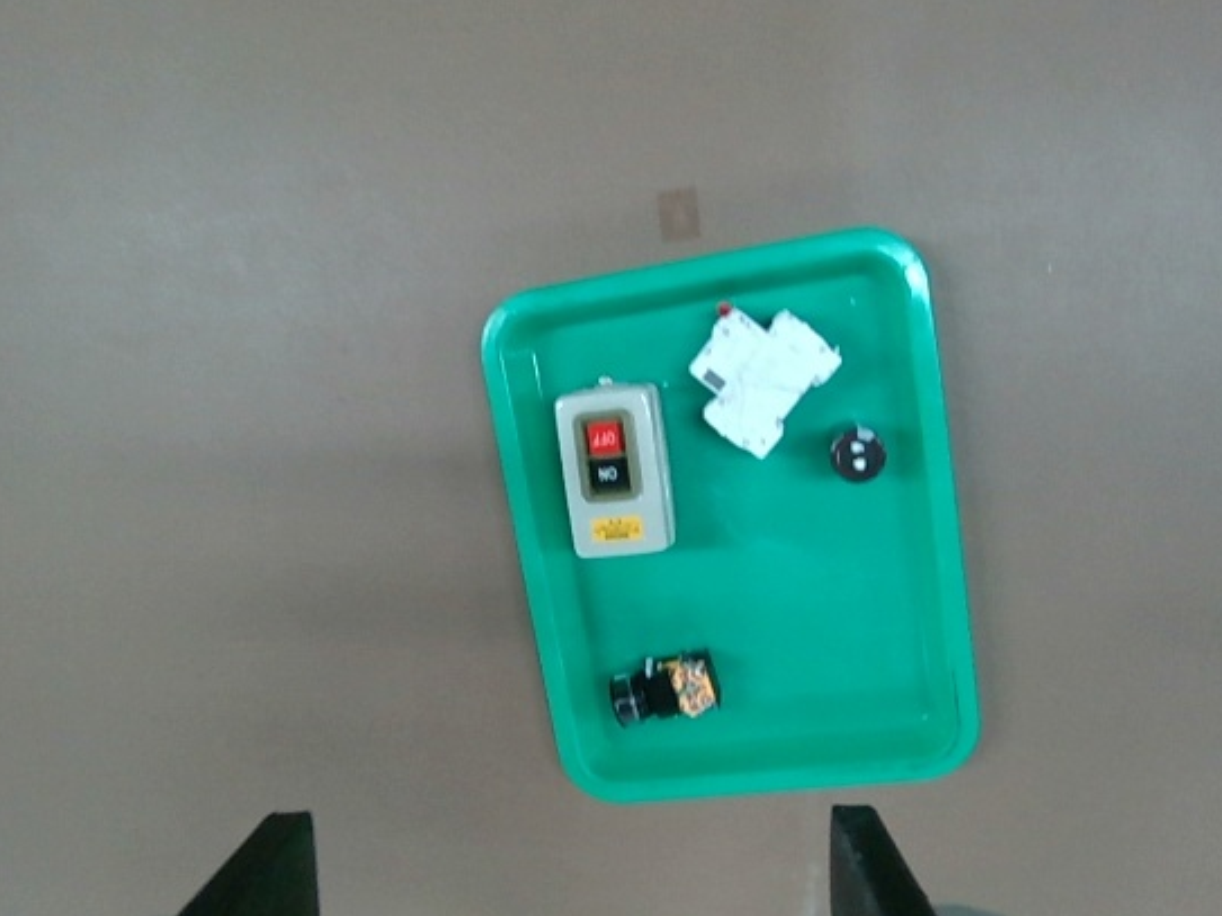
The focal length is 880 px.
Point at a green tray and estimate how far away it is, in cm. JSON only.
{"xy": [818, 581], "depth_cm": 53.9}
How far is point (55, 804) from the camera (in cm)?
67.5
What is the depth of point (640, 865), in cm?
59.9
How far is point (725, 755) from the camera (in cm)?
56.1
